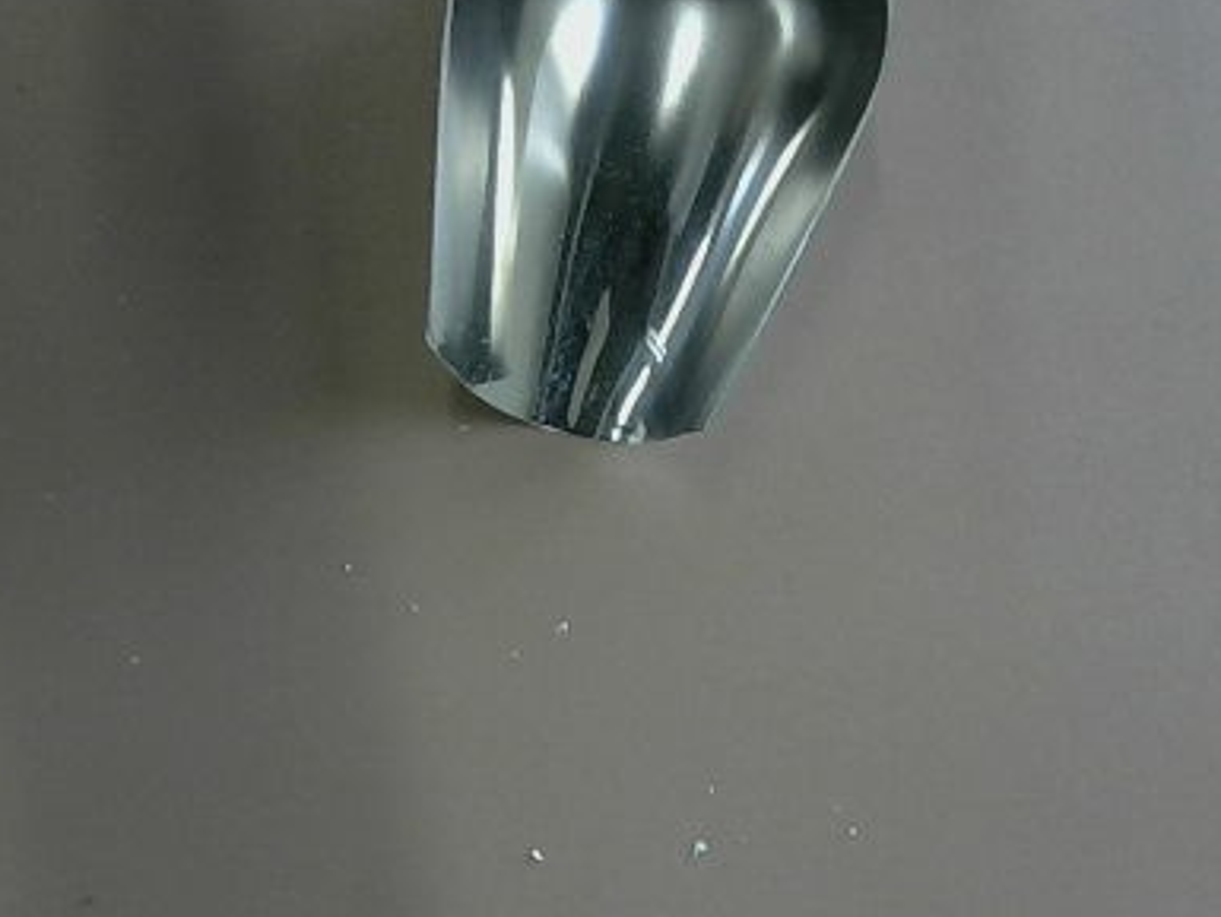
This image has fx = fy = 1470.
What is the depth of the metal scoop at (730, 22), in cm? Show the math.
Physical span ~ 9.6 cm
Endpoints: (450, 5), (887, 33)
Apparent span = sqrt((887 - 450)**2 + (33 - 5)**2) = 438 px
Distance = focal length * physical span / apparent span = 1470 * 9.6 / 438 = 32.2 cm
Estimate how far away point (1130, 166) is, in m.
0.367
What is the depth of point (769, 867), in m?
0.358
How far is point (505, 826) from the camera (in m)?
0.353
